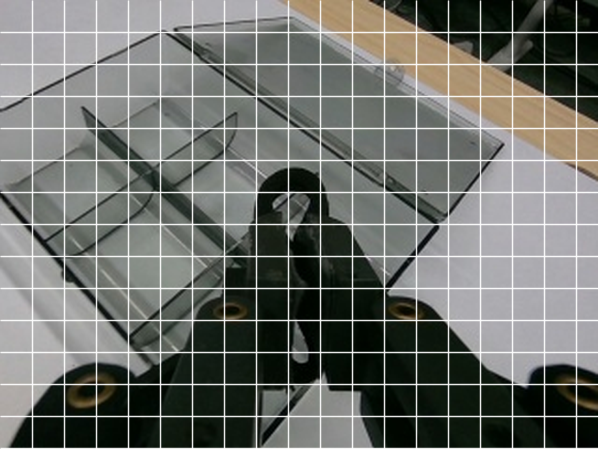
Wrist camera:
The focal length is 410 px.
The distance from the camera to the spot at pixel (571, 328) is 21.7 centimeters.
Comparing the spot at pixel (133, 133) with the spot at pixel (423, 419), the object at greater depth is the spot at pixel (133, 133).
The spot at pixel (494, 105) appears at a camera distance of 33.9 centimeters.
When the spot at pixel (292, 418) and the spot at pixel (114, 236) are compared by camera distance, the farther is the spot at pixel (114, 236).
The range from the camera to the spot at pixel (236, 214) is 21.7 centimeters.
